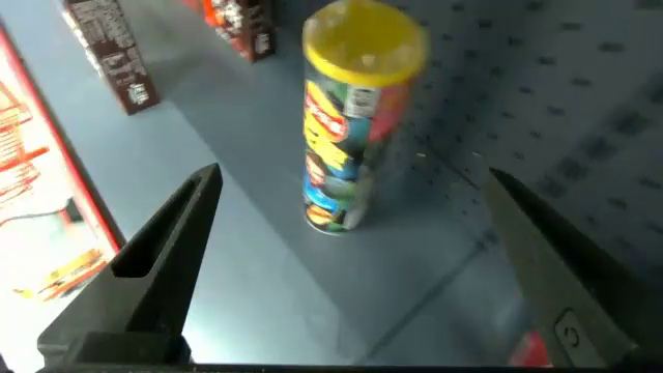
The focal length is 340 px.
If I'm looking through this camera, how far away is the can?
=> approximately 0.236m
